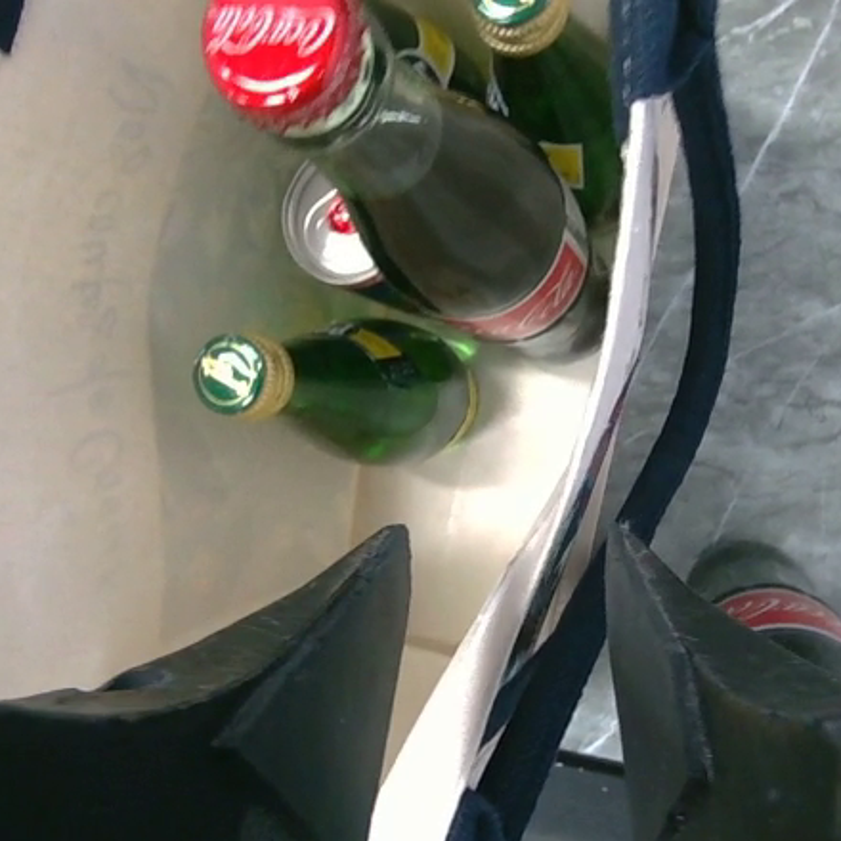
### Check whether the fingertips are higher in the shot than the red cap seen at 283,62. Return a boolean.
False.

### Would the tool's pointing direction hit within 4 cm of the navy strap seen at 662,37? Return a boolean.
false

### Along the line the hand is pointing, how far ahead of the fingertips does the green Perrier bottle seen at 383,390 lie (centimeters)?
12.5 cm along the approach axis.

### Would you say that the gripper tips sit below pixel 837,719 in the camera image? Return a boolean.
False.

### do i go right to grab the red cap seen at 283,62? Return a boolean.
false

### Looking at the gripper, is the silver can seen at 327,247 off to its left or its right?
I'm going with left.

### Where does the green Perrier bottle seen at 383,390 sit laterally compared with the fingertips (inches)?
Probably 2.1 in to the left.

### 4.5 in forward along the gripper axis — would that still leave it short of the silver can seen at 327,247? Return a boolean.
true

